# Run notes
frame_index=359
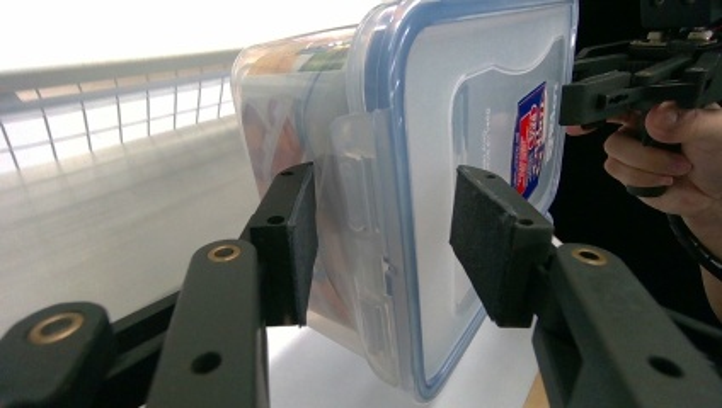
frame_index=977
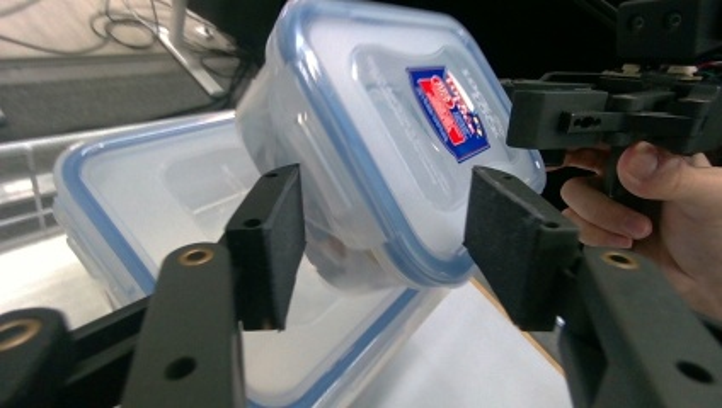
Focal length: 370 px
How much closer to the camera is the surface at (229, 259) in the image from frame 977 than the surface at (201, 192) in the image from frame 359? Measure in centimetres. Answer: 25.7 cm
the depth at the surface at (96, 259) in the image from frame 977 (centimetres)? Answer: 11.7 cm
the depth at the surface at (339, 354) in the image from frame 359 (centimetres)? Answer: 30.3 cm
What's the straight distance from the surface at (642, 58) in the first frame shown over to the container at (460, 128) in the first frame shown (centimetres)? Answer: 18.6 cm
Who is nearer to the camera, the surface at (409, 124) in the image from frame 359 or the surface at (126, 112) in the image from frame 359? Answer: the surface at (409, 124) in the image from frame 359
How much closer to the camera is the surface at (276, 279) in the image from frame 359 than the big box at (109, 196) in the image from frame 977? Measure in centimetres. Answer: 4.0 cm
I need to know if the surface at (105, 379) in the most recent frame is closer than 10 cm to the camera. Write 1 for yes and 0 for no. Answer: 1
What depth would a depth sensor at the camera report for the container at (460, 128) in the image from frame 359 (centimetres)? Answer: 14.4 cm
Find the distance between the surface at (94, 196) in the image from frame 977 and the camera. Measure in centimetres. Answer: 12.3 cm
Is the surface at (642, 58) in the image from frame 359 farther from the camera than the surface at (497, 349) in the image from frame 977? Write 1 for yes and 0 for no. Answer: 0
